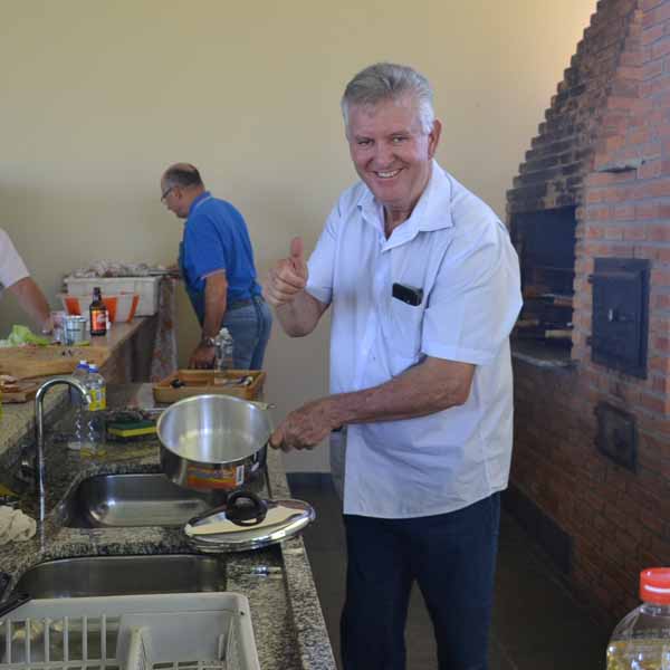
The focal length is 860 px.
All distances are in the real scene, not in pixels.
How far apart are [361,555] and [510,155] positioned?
326 cm

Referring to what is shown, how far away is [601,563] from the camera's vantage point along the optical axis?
3338 mm

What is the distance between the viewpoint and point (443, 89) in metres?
4.68

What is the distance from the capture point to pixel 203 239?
3992 mm

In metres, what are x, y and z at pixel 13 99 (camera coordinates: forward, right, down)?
(4.53, -1.69, -1.24)

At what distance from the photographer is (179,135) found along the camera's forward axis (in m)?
4.62

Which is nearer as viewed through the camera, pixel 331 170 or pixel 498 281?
pixel 498 281

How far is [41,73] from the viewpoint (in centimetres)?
452

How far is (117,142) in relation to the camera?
15.1ft

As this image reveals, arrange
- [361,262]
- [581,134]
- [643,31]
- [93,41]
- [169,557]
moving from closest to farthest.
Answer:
[169,557]
[361,262]
[643,31]
[581,134]
[93,41]

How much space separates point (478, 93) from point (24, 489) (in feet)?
11.6

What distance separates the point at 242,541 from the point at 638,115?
2330 millimetres

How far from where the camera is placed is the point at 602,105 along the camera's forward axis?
349 cm

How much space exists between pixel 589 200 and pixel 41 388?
2.45 meters

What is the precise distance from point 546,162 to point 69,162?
2.49 meters

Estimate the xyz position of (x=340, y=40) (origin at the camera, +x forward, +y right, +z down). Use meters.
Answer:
(4.61, 0.03, -1.57)

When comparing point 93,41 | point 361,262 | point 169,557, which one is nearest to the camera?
point 169,557

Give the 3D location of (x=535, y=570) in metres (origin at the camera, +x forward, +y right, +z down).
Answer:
(3.79, 0.88, 1.03)

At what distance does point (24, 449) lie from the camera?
2068 millimetres

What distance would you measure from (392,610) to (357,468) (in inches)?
13.8

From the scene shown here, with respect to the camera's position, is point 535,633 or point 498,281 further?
point 535,633

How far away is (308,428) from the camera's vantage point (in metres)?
1.73
